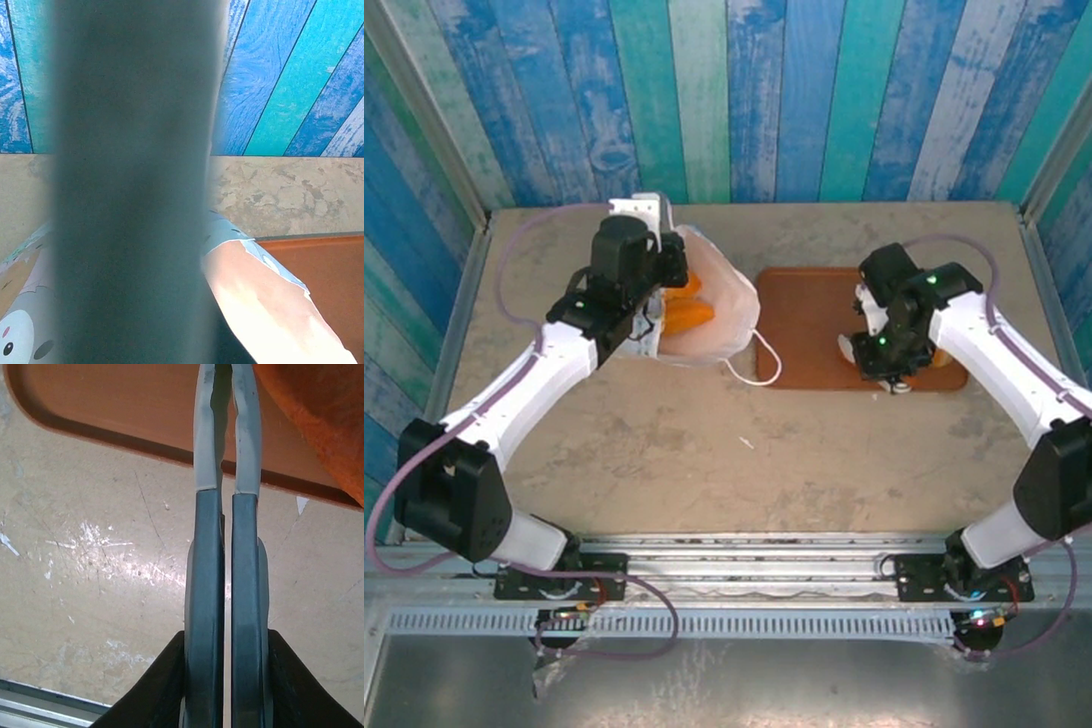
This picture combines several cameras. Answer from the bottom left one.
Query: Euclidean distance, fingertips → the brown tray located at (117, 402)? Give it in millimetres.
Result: I'd put it at 180 mm.
